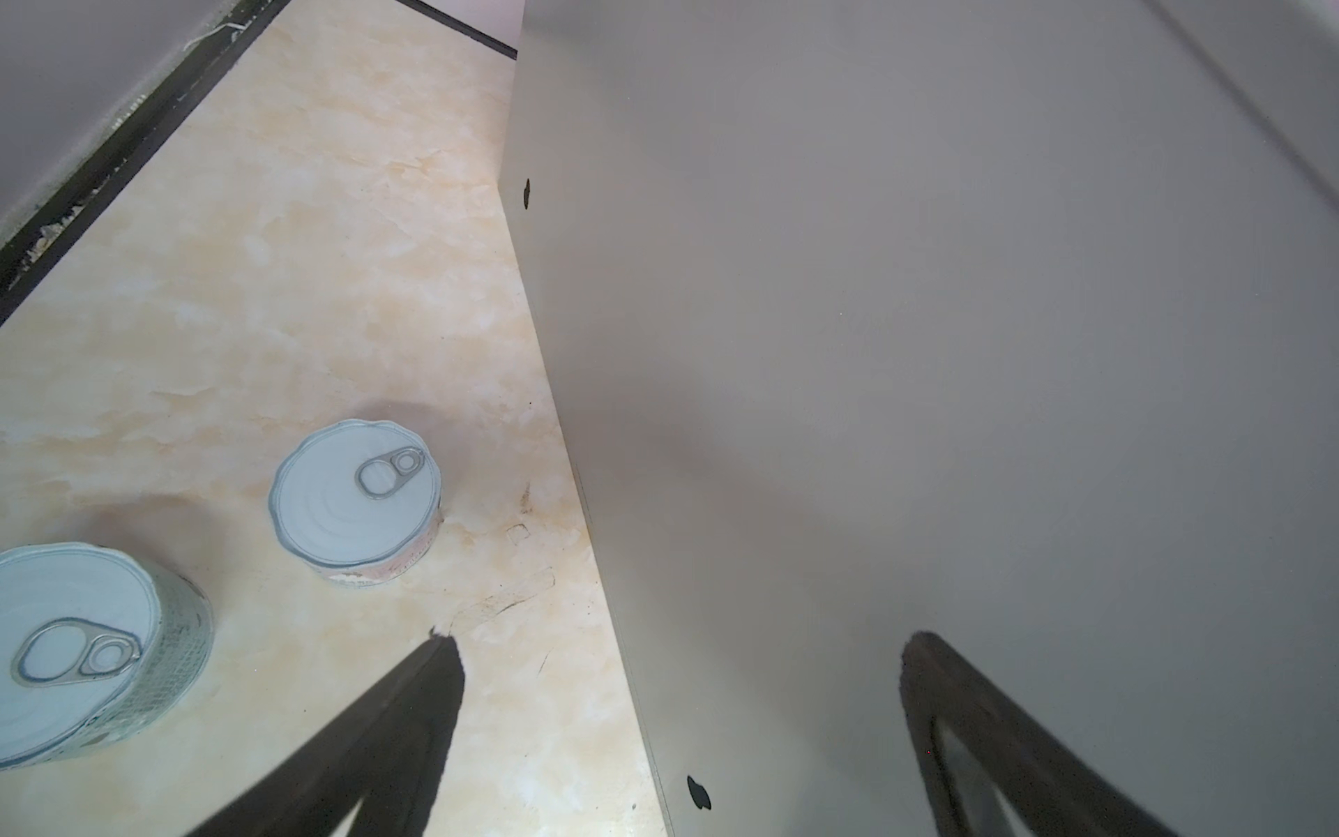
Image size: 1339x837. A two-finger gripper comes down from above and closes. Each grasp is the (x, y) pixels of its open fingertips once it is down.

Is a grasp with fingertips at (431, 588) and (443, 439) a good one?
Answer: No

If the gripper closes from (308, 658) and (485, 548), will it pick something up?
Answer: No

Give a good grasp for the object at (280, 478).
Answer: [[268, 550], [449, 471]]

